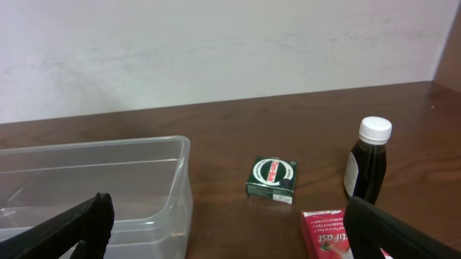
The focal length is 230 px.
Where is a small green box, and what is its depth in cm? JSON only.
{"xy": [271, 180], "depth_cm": 31.5}
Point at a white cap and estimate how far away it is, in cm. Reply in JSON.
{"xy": [375, 129], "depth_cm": 24.8}
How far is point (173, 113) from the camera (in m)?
0.577
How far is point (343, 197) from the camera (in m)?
0.305
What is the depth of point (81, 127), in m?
0.559
